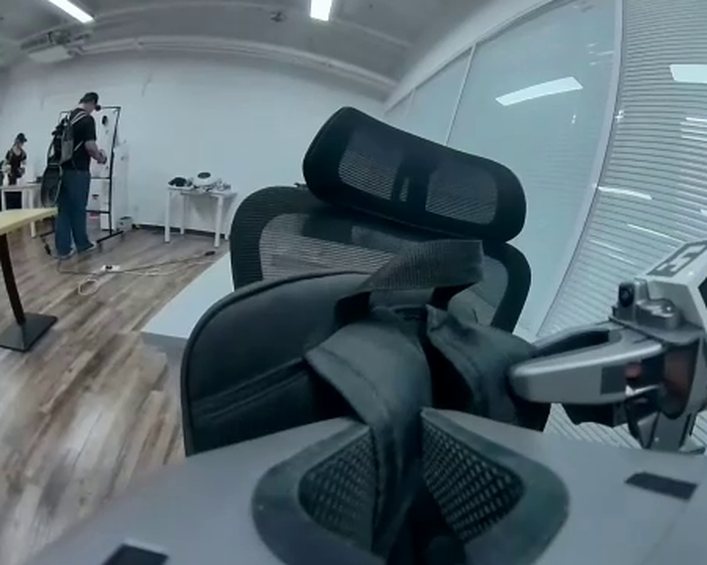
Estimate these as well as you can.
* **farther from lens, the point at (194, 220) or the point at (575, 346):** the point at (194, 220)
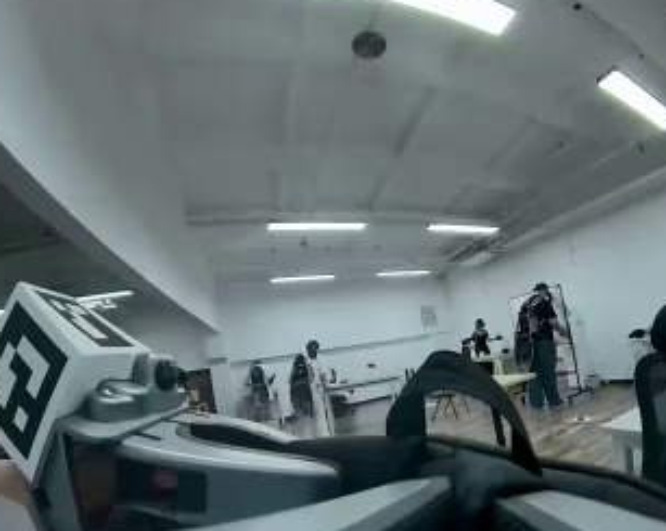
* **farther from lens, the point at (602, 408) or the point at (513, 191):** the point at (513, 191)
